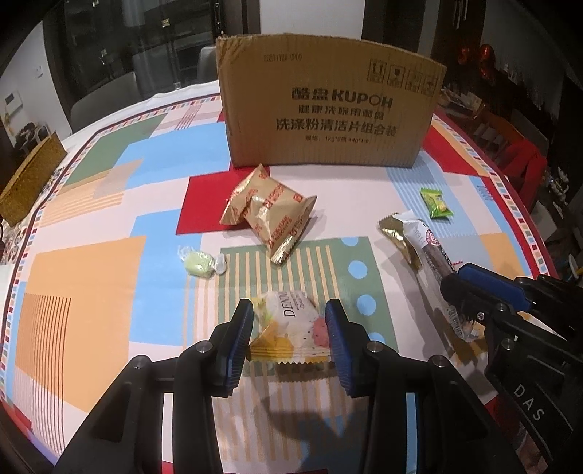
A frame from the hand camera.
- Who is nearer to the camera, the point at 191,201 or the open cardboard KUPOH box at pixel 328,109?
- the open cardboard KUPOH box at pixel 328,109
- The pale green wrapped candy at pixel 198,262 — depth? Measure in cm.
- 17.3 centimetres
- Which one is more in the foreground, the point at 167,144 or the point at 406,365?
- the point at 406,365
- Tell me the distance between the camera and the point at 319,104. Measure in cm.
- 18.3 centimetres
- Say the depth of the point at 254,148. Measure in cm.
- 22.4 centimetres
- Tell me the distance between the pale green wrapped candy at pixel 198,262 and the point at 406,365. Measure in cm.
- 16.1 centimetres
